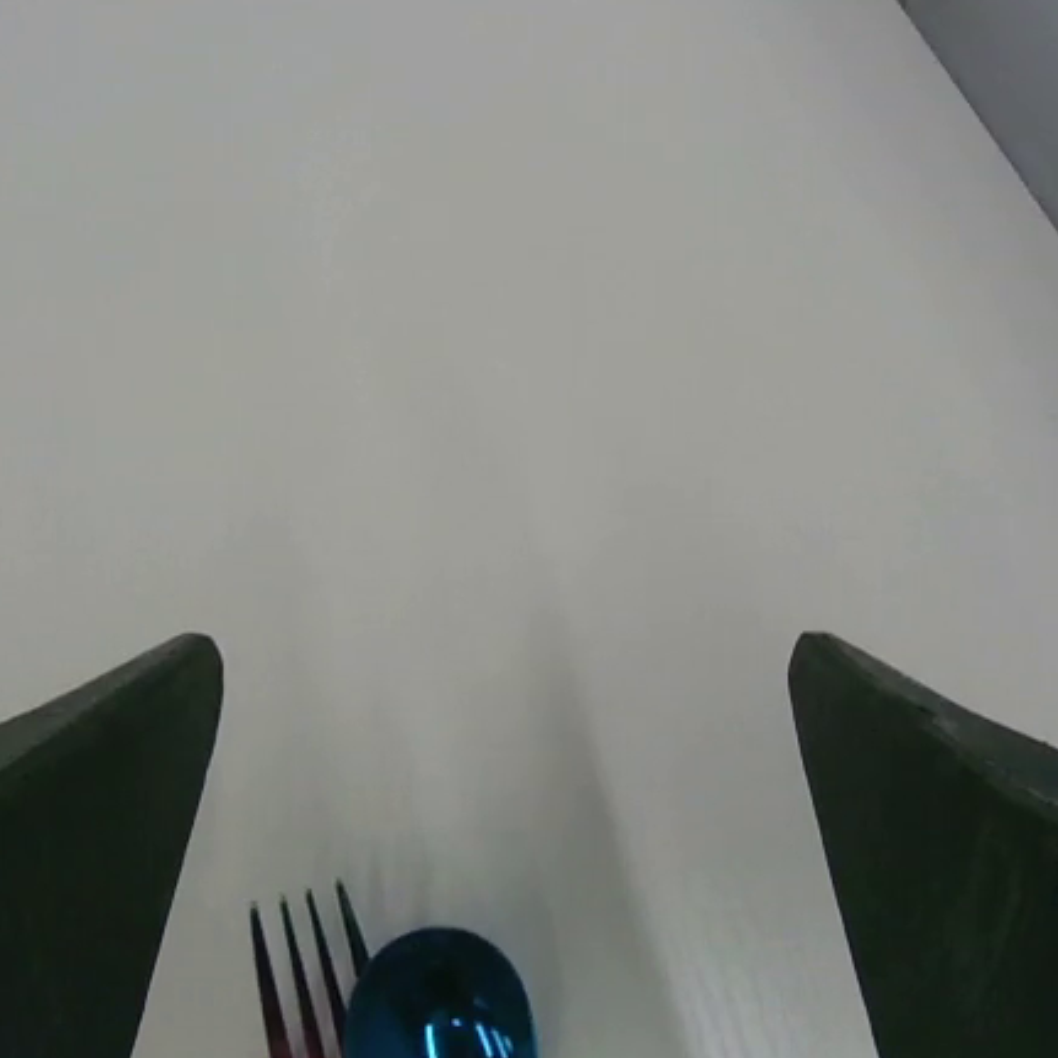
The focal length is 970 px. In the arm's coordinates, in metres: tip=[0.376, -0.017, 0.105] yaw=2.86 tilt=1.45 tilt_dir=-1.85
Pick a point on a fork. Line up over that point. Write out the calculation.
Fork: pixel (278, 1044)
Spot straight below the gripper: (499, 818)
Gap right in the picture ≈ -0.045 m
Gap up in the picture ≈ -0.047 m
Picture right, in the arm's axes = (cos(yaw), sin(yaw)) = (cos(2.86), sin(2.86)) = (-0.961, 0.278)
Picture up, in the arm's axes = (-sin(yaw), cos(yaw)) = (-0.278, -0.961)
Move = gap right * picture right + gap up * picture up = -0.045 * (-0.961, 0.278) + (-0.047) * (-0.278, -0.961) = (0.056, 0.033) m
New position = tip + move = (0.376, -0.017) + (0.056, 0.033) = (0.432, 0.016) m
Length of the move = sqrt(0.056^2 + 0.033^2) = 0.065 m
Lined up before moving (within 0.02 m)? 0.065 >= 0.02, so no
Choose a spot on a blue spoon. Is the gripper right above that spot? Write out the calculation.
Blue spoon: pixel (438, 1012)
Spot straight below the gripper: (499, 818)
Gap right in the picture ≈ -0.012 m
Gap up in the picture ≈ -0.043 m
Picture right, in the arm's axes = (cos(yaw), sin(yaw)) = (cos(2.86), sin(2.86)) = (-0.961, 0.278)
Picture up, in the arm's axes = (-sin(yaw), cos(yaw)) = (-0.278, -0.961)
Move = gap right * picture right + gap up * picture up = -0.012 * (-0.961, 0.278) + (-0.043) * (-0.278, -0.961) = (0.023, 0.038) m
New position = tip + move = (0.376, -0.017) + (0.023, 0.038) = (0.399, 0.021) m
Length of the move = sqrt(0.023^2 + 0.038^2) = 0.044 m
Lined up (within 0.02 m)? 0.044 >= 0.02, so no
